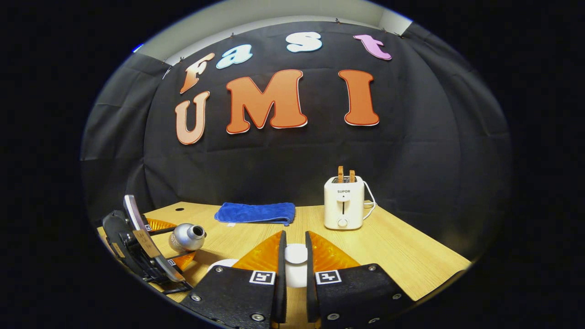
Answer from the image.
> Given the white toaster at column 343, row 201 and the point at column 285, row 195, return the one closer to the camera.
the white toaster at column 343, row 201
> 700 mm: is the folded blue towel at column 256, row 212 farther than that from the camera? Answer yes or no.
no
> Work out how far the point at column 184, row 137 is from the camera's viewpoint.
632 mm
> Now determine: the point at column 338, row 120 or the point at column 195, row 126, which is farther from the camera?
the point at column 195, row 126
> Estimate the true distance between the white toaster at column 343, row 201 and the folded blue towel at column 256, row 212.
351 mm
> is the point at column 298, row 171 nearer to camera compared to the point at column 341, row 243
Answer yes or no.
no
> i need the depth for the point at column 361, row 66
446 mm
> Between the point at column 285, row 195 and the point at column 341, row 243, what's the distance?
358 mm
